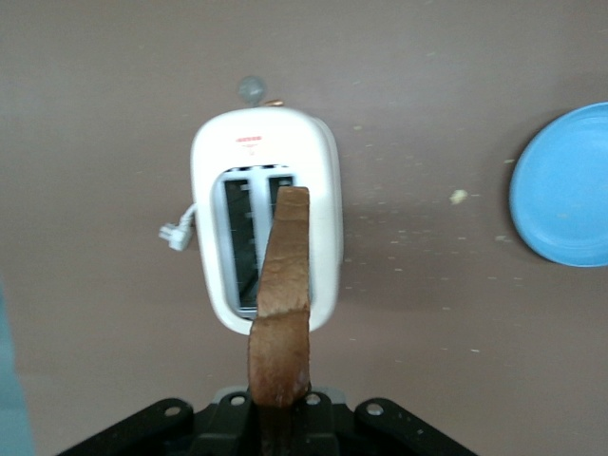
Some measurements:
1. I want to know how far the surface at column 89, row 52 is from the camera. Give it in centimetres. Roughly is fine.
Approximately 47 cm.
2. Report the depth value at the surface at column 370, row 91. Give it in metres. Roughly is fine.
Roughly 0.45 m from the viewpoint.
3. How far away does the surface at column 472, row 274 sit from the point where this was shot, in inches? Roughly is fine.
Looks like 20 in.
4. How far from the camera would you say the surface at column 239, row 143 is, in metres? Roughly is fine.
That's 0.32 m.
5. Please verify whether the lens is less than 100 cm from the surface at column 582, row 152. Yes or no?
Yes.
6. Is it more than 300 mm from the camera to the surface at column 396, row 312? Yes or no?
Yes.
